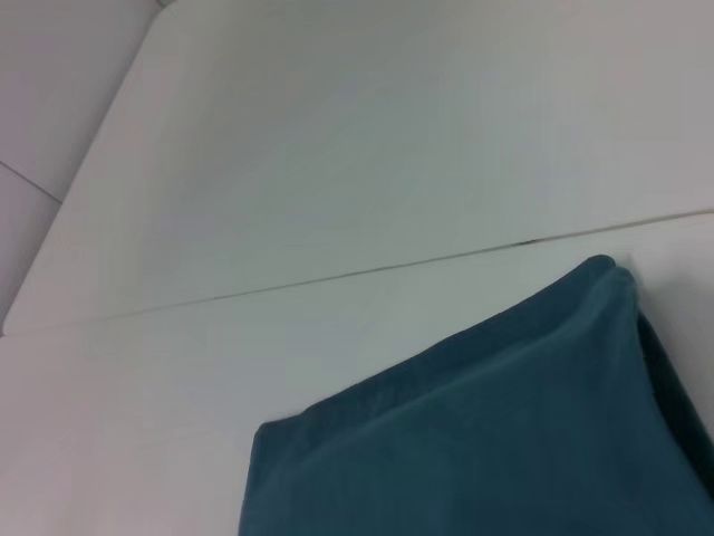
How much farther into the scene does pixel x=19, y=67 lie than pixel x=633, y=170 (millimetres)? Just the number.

525

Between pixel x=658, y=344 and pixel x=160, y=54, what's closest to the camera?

pixel x=658, y=344

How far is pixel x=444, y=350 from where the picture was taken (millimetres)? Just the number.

411

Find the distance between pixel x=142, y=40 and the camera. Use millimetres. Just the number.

1086

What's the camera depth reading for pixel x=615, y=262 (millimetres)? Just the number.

373

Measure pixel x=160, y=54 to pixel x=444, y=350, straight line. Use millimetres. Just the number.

787

